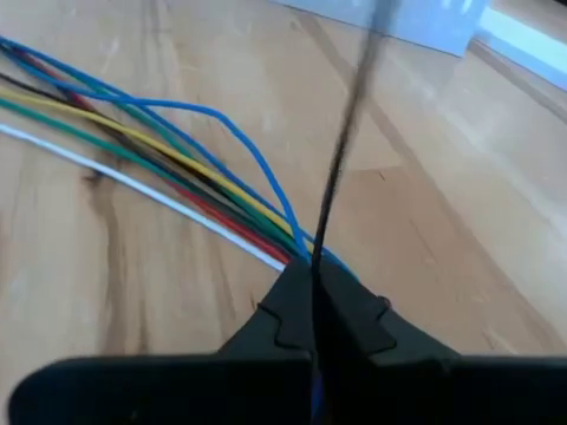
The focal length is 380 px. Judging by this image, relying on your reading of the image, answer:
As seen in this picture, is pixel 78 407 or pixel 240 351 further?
pixel 240 351

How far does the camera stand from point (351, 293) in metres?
0.080

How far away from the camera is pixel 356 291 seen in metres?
0.081

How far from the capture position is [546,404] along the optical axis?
0.036 metres

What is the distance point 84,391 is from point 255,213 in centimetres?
9.5

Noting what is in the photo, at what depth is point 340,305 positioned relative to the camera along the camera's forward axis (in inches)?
3.02

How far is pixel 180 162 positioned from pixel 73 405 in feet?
0.366

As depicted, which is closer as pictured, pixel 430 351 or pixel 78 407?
pixel 78 407

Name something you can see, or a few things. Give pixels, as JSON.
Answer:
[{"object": "ziptie", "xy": [349, 130]}, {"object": "cables", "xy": [142, 141]}]

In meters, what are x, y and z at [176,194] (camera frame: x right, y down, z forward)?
(-0.037, -0.006, 0.131)

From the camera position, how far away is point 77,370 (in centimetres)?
3.4

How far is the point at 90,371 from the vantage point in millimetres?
34

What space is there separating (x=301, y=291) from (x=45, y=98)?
13.9 centimetres

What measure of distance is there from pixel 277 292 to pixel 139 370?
47 millimetres

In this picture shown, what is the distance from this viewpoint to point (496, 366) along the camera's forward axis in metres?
0.035

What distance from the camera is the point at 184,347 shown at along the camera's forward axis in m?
0.096

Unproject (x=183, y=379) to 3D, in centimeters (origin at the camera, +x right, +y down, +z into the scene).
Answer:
(-0.9, 1.5, 3.4)
